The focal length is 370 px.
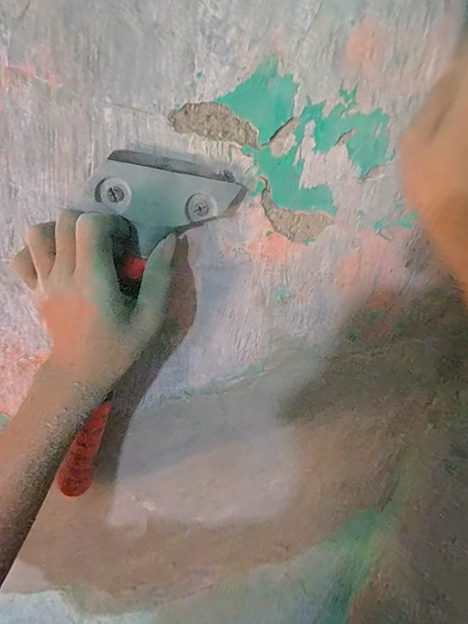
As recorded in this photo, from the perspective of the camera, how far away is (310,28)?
24.4 centimetres

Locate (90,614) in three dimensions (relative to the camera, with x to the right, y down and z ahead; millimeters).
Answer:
(-198, 417, 517)

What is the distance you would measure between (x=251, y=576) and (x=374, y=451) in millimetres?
281

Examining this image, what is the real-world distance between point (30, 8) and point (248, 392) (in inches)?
13.40

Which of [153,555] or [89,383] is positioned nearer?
[89,383]

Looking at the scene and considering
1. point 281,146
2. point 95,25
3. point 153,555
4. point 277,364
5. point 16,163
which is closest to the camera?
point 95,25

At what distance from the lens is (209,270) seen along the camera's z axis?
311mm

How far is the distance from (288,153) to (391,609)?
0.657 meters

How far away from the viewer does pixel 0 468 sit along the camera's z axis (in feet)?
0.855

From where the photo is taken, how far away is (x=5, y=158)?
0.768 ft

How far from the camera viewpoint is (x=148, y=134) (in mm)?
249

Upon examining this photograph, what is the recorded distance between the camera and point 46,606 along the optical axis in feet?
1.590

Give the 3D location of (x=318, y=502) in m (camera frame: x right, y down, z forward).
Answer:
(0.114, 0.258, 0.520)

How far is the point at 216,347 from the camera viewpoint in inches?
13.93

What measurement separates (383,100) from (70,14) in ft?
0.709

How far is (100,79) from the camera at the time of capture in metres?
0.228

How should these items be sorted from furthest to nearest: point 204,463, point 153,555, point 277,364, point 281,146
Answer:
1. point 153,555
2. point 204,463
3. point 277,364
4. point 281,146

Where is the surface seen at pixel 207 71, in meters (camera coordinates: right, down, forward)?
(-0.017, -0.157, 0.241)

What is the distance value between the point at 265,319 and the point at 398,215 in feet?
0.480

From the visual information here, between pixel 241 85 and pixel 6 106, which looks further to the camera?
pixel 241 85

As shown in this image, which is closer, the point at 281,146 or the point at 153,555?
the point at 281,146

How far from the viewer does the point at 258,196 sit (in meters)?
0.291

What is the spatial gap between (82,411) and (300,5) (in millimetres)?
310
